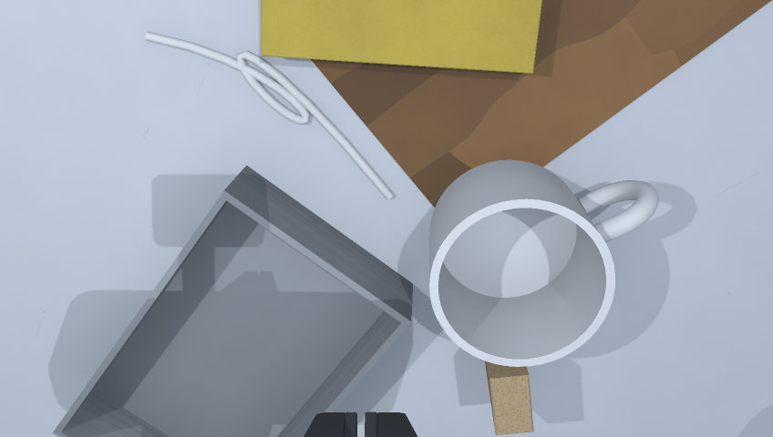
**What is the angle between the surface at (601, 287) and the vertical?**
1 degree

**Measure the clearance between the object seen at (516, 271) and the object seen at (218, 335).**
1.8 centimeters

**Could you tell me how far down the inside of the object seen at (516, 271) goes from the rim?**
6.6 centimeters

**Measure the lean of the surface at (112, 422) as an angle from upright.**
0 degrees

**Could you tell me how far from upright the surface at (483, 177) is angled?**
0 degrees

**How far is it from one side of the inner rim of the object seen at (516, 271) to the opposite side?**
7.6 centimeters

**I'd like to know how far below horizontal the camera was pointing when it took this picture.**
70 degrees

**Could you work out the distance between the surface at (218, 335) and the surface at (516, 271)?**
17.7 centimeters

